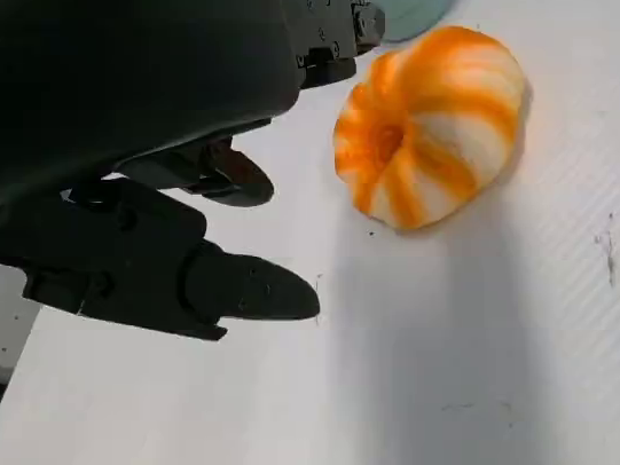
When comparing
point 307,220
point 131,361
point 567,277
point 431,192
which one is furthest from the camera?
point 131,361

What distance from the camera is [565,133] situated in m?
0.21

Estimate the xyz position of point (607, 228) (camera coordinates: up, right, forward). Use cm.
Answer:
(0.2, 11.8, 17.8)

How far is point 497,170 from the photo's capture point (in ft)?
0.68

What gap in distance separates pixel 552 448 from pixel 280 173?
0.24 m

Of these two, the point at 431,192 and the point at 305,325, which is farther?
the point at 305,325

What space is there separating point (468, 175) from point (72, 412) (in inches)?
13.55

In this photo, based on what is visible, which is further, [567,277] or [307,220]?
[307,220]

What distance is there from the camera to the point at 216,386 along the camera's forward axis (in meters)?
0.27

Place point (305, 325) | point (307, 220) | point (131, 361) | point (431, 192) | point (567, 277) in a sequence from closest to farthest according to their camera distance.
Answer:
point (567, 277)
point (431, 192)
point (305, 325)
point (307, 220)
point (131, 361)

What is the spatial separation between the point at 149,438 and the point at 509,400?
22.0 cm

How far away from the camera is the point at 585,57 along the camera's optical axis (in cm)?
22.1

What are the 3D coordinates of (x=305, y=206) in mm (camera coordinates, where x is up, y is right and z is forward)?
(17, -3, 300)

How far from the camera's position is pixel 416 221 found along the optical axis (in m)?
0.22

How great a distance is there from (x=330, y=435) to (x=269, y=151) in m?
0.22

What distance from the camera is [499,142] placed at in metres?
0.20

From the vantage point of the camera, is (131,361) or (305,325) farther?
(131,361)

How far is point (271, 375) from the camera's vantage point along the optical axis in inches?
9.78

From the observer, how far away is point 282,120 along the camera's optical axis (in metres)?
0.37

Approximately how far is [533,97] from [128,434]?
31.8 cm

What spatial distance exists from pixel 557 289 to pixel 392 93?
4.64 inches

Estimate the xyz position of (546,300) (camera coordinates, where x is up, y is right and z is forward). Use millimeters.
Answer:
(-27, 93, 180)

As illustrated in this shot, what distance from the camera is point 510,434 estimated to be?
6.51 inches
